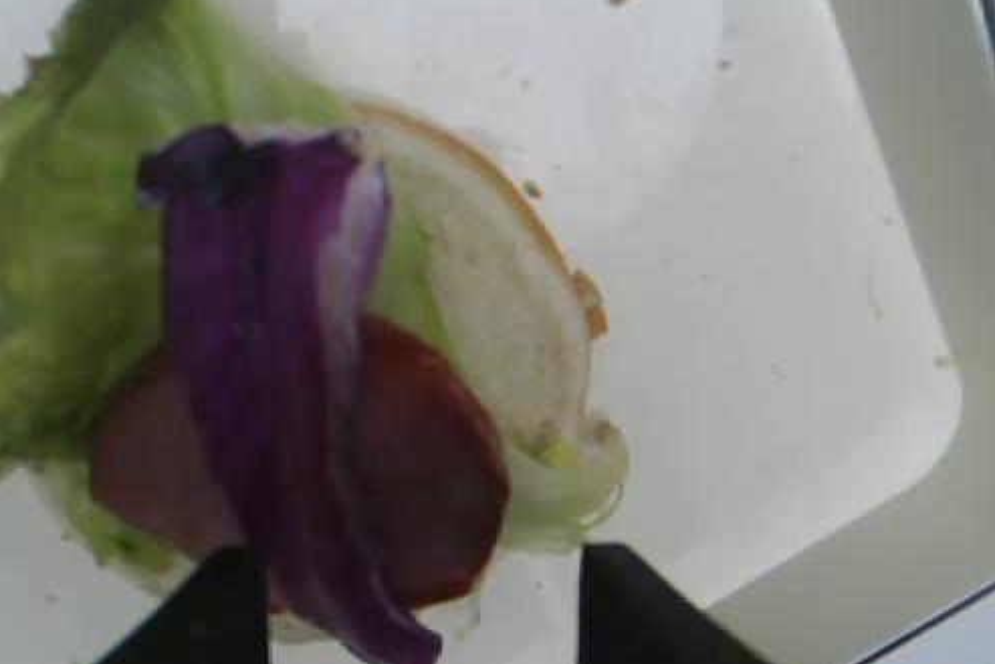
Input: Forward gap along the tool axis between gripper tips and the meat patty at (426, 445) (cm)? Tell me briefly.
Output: Roughly 1.8cm ahead of the tips.
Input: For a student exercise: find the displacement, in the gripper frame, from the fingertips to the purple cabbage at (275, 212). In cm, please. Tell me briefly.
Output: Roughly 1.7cm to the left, 4.8cm up and 0.7cm forward.
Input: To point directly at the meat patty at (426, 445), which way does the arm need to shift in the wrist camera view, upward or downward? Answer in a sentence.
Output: Shift up, then it points at the meat patty at (426, 445).
